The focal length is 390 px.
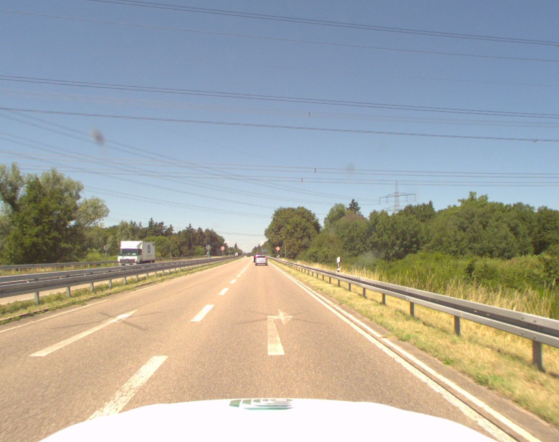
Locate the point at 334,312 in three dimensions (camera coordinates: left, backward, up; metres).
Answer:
(-1.42, -10.20, -2.38)

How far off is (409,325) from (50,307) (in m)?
9.63

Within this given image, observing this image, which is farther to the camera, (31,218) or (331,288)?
(31,218)

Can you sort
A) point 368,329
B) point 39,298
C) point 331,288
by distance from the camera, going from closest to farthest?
point 368,329
point 39,298
point 331,288

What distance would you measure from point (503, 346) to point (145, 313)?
795cm

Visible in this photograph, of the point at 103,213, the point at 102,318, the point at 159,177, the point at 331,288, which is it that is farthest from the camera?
the point at 103,213

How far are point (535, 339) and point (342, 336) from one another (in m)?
3.10

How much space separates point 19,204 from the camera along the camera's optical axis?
49.8 metres

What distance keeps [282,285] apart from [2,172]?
52.9 meters

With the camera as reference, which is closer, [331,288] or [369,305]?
[369,305]

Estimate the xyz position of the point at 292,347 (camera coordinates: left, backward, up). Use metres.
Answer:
(-0.19, -6.27, -2.06)

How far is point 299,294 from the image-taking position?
1482 centimetres

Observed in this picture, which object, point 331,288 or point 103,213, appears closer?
point 331,288

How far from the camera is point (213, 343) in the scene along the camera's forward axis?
654 centimetres

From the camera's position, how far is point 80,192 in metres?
63.9

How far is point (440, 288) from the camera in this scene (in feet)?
54.1

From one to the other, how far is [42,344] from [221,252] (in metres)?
66.5

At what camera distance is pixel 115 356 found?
5678 millimetres

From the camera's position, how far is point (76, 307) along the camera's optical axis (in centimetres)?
1136

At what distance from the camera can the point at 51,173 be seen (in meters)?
54.6

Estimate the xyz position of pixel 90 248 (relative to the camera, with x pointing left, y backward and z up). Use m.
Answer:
(30.17, -59.90, -4.26)

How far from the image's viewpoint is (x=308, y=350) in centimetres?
613

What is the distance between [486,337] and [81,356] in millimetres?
7244
